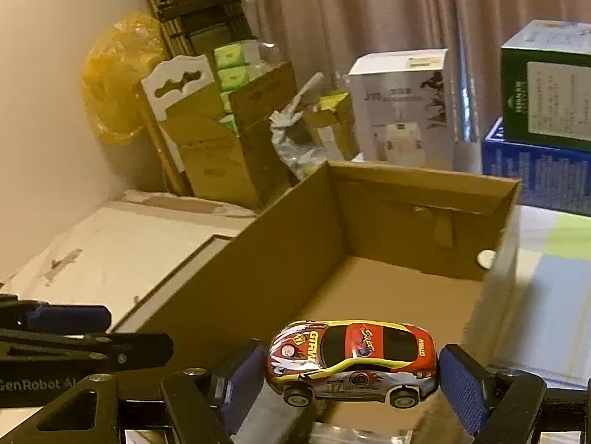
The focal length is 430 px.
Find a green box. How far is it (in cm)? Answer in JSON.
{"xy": [581, 87], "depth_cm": 42.9}
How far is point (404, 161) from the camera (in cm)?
63.9
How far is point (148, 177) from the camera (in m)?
1.706
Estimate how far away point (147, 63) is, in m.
1.325
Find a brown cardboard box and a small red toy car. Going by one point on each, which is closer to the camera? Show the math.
Brown cardboard box: at (380, 242), depth ~ 50.0 cm
Small red toy car: at (352, 361), depth ~ 12.4 cm
Compare the depths: 12.4 < 50.0
Closer: small red toy car
